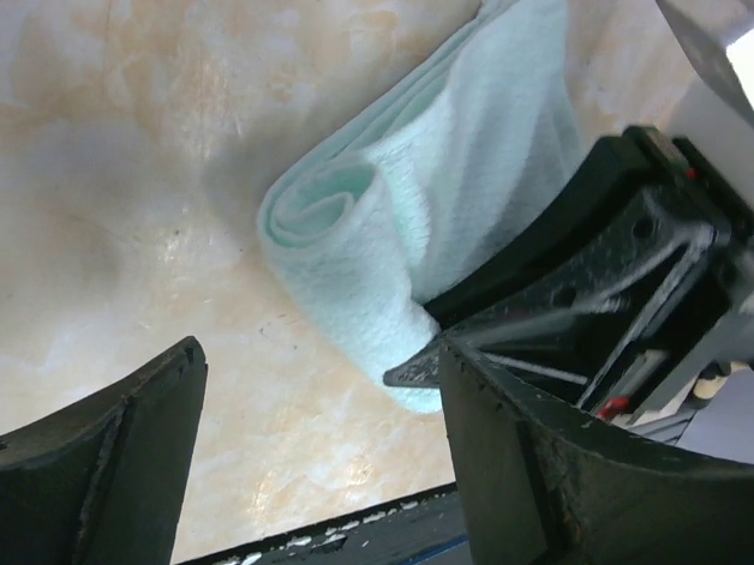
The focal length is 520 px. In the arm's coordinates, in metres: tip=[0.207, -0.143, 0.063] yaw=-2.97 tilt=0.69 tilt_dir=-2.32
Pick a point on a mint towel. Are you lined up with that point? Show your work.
Mint towel: pixel (440, 162)
Where the gripper would land if lowered straight down: (237, 278)
Offset right in the picture: about 0.078 m
Offset up in the picture: about 0.036 m
Picture right, in the arm's axes = (cos(yaw), sin(yaw)) = (cos(-2.97), sin(-2.97)) = (-0.985, -0.171)
Picture up, in the arm's axes = (-sin(yaw), cos(yaw)) = (0.171, -0.985)
Move = offset right * picture right + offset up * picture up = 0.078 * (-0.985, -0.171) + 0.036 * (0.171, -0.985) = (-0.071, -0.049) m
Target = tip + move = (0.207, -0.143) + (-0.071, -0.049) = (0.136, -0.192) m
Distance to move = sqrt((-0.071)^2 + (-0.049)^2) = 0.086 m
Lined up (within 0.02 m)? 0.086 >= 0.02, so no
